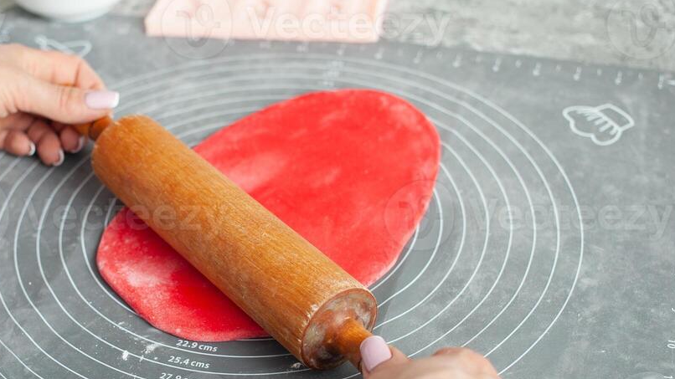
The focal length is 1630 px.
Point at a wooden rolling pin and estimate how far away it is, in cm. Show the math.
Position in the image: (235, 242)
Opposite edges: (90, 123), (361, 357)
Size in the image = √((361 - 90)² + (357 - 123)²) = 358 px
True size ≈ 18.2 cm
Depth = focal length × true size / size in the image = 1630 × 18.2 / 358 = 82.9 cm
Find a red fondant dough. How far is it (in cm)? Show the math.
Position in the image: (304, 186)
Opposite edges: (121, 297), (432, 125)
Size in the image = √((432 - 121)² + (297 - 125)²) = 355 px
True size ≈ 19.6 cm
Depth = focal length × true size / size in the image = 1630 × 19.6 / 355 = 90.0 cm
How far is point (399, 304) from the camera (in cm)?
84.3
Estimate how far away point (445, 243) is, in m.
0.878
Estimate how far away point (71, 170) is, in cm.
96.1
